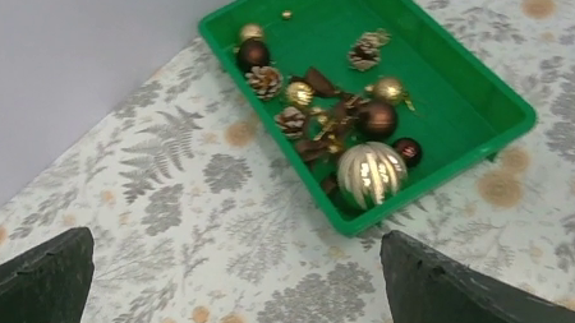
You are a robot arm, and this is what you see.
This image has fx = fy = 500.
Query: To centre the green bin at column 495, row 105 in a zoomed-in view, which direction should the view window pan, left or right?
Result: right
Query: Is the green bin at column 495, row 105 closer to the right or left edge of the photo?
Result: right
